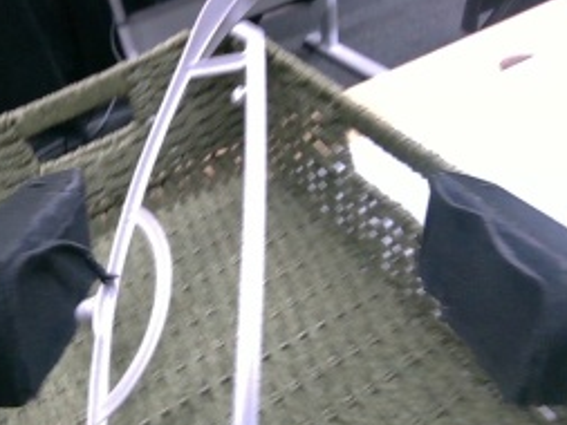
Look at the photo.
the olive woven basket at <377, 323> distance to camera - 11 in
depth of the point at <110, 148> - 14 in
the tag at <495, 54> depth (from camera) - no tag in view
